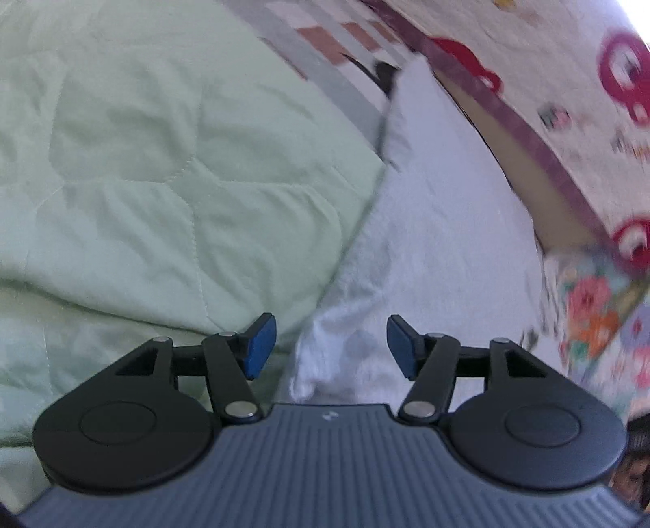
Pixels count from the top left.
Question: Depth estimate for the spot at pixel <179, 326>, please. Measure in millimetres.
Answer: About 127mm from the camera.

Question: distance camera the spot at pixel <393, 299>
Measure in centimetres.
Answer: The spot at pixel <393, 299> sits about 18.8cm away.

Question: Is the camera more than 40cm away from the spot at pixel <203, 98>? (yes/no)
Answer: No

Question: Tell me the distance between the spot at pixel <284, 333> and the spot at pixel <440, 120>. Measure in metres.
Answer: Just about 0.432m.

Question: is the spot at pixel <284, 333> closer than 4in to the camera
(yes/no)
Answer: No

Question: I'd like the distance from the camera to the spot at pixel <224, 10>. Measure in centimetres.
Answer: 22.5cm, roughly.

